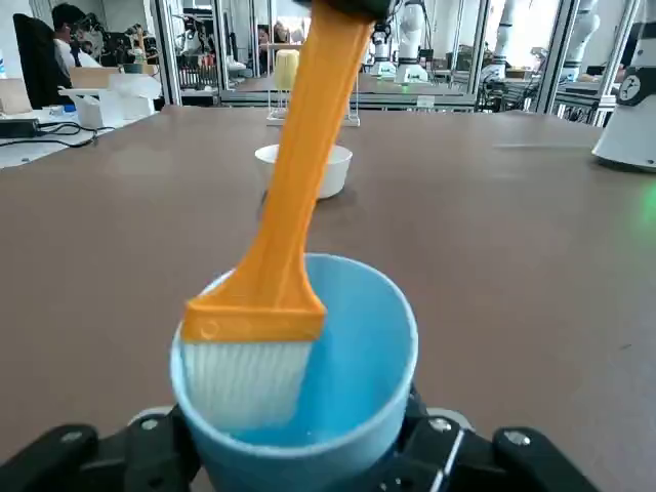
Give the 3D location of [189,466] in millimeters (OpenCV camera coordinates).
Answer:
(-42, 65, 119)

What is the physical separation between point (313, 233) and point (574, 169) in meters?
0.481

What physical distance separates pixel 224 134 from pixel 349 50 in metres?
0.803

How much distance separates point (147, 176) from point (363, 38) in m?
0.528

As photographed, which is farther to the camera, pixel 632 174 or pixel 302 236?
pixel 632 174

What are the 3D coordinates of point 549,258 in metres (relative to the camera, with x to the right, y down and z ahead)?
(0.190, 0.006, 0.342)

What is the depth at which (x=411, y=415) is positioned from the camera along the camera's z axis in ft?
0.372

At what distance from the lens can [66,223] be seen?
1.295 feet

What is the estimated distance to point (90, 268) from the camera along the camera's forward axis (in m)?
0.315

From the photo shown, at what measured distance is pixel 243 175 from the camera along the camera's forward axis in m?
0.557

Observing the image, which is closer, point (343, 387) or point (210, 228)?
point (343, 387)

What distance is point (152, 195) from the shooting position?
477 mm

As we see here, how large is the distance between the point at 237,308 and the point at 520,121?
1.189 meters

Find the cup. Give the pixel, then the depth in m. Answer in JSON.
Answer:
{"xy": [354, 354], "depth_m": 0.144}

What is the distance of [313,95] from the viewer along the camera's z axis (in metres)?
0.096

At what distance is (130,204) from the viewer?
45.0cm

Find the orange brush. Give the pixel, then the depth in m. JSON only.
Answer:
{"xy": [297, 183], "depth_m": 0.101}

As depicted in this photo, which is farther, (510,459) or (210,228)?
(210,228)

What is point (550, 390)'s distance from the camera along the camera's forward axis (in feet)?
0.675
